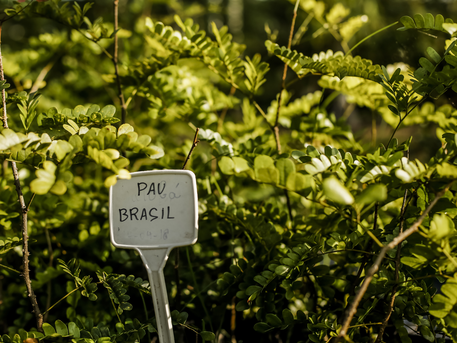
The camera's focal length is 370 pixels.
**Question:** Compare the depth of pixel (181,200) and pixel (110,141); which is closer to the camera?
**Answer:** Pixel (110,141)

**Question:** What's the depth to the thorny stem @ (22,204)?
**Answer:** 31.7cm

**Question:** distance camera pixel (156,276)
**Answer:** 32.2cm

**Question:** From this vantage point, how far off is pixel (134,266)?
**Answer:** 47.0cm

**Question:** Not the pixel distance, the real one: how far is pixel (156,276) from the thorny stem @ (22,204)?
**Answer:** 12.9cm

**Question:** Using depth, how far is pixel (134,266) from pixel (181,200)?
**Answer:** 18.5cm

